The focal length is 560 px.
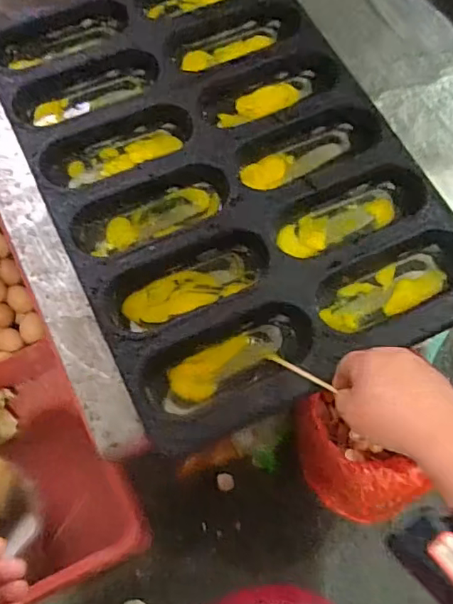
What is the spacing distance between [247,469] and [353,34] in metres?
0.887

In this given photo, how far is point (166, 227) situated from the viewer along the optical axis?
65.3 cm

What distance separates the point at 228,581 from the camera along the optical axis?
121.0 centimetres

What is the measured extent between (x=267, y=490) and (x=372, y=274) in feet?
2.508

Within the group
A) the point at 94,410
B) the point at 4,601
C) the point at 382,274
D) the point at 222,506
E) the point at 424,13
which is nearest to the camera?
the point at 4,601

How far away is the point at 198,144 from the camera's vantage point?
657 millimetres

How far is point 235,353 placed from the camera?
0.593 m

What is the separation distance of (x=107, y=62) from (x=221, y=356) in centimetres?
40.5

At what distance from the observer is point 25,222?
65.6cm

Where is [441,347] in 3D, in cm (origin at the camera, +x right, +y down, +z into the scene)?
(52.0, 11.2, 139.1)

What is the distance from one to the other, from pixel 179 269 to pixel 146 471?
74.1cm

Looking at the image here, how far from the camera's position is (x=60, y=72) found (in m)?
0.692

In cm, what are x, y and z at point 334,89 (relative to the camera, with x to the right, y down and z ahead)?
(13.0, -25.7, 69.7)

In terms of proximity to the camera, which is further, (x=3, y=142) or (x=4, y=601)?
(x=3, y=142)

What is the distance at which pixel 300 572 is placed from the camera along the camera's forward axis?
1204mm

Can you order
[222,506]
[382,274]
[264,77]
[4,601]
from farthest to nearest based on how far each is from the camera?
[222,506] > [264,77] > [382,274] > [4,601]

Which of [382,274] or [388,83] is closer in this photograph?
[382,274]

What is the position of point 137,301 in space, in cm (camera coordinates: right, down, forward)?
(-9.8, -0.1, 61.0)

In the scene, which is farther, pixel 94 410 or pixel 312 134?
pixel 312 134

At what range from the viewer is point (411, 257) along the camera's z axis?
2.139 feet

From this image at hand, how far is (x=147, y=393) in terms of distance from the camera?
21.69 inches

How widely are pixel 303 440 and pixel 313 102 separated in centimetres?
64.5
